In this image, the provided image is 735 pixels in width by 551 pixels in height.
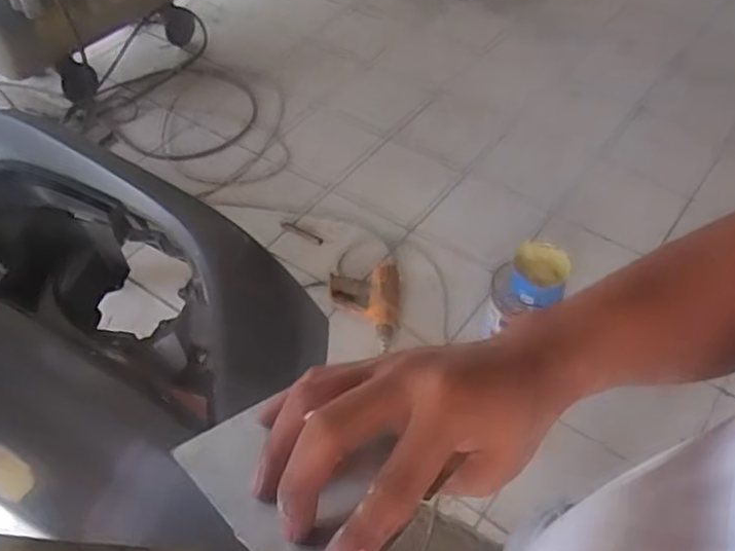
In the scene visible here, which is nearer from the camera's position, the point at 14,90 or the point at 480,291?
the point at 480,291

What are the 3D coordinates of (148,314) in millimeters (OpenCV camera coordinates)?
(-625, 112, 1949)

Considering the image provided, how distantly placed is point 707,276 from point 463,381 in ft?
0.600

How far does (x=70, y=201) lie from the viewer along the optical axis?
33.35 inches

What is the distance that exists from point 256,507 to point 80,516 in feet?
1.491

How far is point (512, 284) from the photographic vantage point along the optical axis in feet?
5.085

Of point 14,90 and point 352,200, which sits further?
point 14,90

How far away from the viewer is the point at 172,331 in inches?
31.47

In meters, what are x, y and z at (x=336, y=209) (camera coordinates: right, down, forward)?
(-0.096, -0.205, 2.140)

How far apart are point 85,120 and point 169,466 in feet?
6.877

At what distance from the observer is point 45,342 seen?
2.341 feet

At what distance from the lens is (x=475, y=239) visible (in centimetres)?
204.4

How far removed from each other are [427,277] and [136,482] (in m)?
1.273

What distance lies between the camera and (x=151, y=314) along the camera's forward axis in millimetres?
1951

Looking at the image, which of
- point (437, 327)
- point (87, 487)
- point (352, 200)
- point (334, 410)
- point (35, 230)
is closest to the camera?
point (334, 410)

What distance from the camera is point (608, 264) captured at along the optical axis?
2145 millimetres

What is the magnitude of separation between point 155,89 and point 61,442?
7.392 ft

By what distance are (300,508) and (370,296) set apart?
1518 mm

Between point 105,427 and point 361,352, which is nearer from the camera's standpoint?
point 105,427

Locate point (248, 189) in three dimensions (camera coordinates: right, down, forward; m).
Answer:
(-0.394, -0.282, 2.267)

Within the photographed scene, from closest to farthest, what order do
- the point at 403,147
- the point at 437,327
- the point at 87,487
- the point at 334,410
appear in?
1. the point at 334,410
2. the point at 87,487
3. the point at 437,327
4. the point at 403,147

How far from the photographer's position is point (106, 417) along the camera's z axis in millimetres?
703

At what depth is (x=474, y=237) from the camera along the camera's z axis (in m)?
2.048
